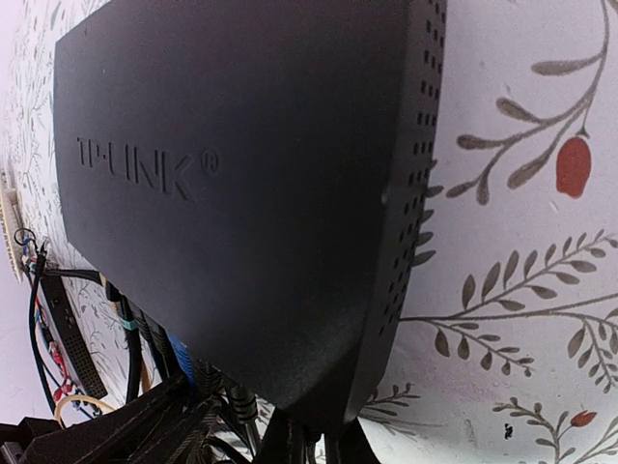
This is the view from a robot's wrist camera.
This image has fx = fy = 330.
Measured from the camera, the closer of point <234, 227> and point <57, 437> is point <234, 227>.
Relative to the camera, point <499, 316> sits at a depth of 0.061 metres.
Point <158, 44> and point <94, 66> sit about 0.042 metres from each other.
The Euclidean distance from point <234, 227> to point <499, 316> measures 0.058 metres.
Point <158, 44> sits 0.062 metres from the camera.
